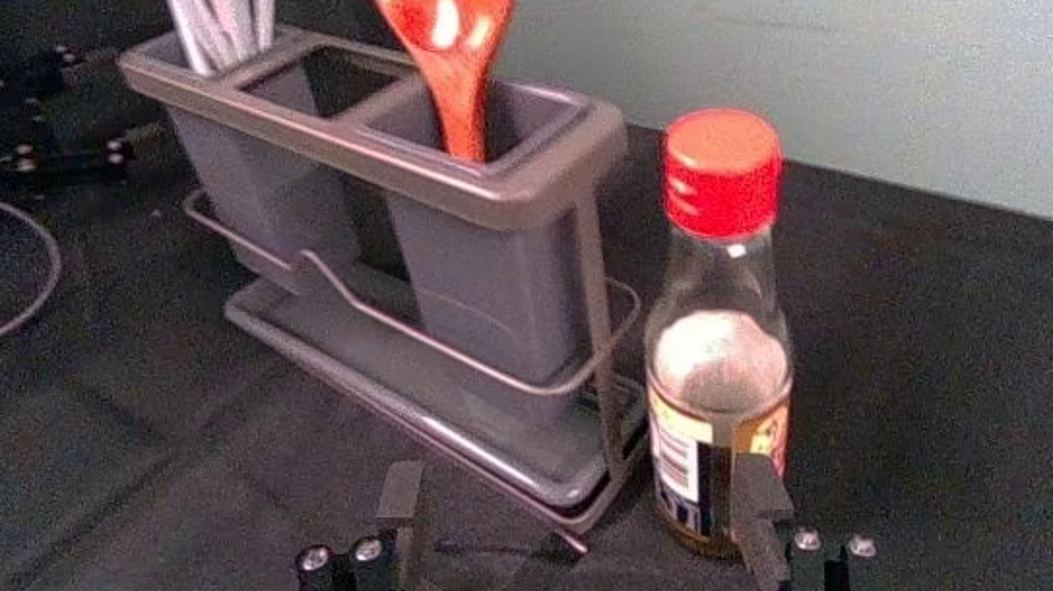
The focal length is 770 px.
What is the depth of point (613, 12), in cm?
84.9
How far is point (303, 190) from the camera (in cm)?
35.4
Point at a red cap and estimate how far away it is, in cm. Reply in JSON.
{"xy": [726, 161], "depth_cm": 19.1}
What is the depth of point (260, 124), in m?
0.278
